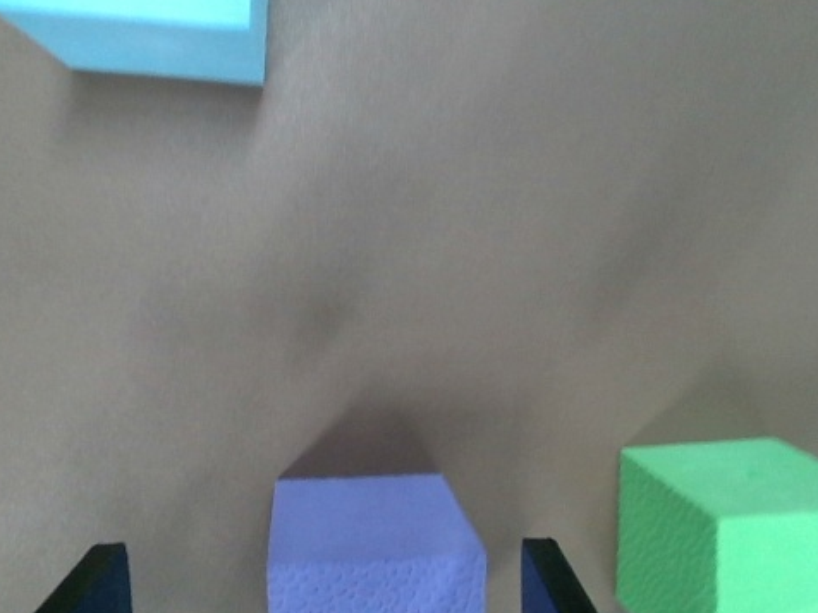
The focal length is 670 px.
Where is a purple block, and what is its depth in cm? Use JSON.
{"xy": [375, 560], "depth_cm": 18.0}
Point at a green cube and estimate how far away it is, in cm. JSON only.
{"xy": [756, 548], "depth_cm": 18.9}
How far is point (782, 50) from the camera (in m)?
0.230
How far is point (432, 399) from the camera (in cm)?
23.4
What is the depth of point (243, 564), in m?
0.236
